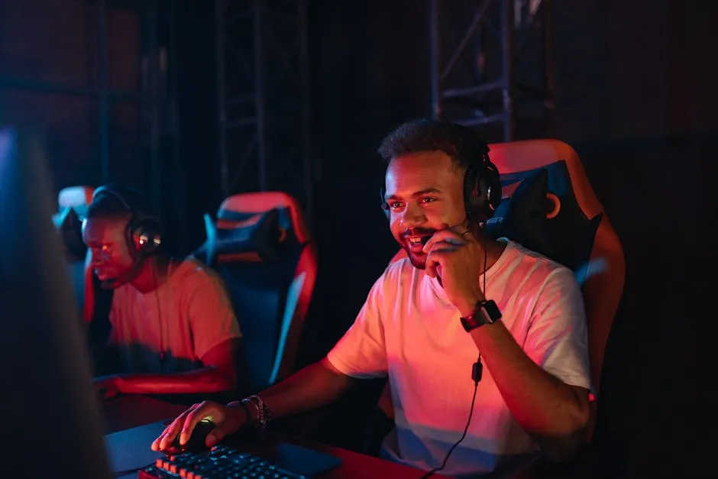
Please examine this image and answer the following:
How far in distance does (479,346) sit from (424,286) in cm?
33

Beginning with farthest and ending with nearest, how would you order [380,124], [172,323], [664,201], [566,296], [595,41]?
[380,124] → [595,41] → [172,323] → [664,201] → [566,296]

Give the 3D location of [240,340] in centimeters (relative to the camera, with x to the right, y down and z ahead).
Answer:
(-33, 29, 179)

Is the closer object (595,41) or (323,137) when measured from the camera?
(595,41)

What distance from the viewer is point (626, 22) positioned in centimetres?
341

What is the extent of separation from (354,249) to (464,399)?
3.99 ft

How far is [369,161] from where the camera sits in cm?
421

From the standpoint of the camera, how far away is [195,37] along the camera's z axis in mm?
3943

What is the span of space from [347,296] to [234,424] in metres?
1.24

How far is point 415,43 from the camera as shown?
162 inches

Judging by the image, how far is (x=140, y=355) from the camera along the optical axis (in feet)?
6.41

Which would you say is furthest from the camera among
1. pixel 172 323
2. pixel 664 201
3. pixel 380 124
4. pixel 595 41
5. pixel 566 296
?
pixel 380 124

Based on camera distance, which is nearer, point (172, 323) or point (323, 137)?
point (172, 323)

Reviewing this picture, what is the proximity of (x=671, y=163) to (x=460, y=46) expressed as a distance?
206 centimetres

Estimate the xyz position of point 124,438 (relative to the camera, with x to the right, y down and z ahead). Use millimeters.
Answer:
(-411, 348, 1107)

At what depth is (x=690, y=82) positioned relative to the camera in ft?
10.6

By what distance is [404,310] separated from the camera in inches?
53.7

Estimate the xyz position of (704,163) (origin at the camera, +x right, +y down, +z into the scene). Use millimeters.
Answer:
(814, -178, 1489)

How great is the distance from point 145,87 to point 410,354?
3329 millimetres

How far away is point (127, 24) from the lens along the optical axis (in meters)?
4.04

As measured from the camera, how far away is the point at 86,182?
12.5ft

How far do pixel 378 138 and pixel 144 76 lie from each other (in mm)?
1551

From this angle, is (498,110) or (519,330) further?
(498,110)
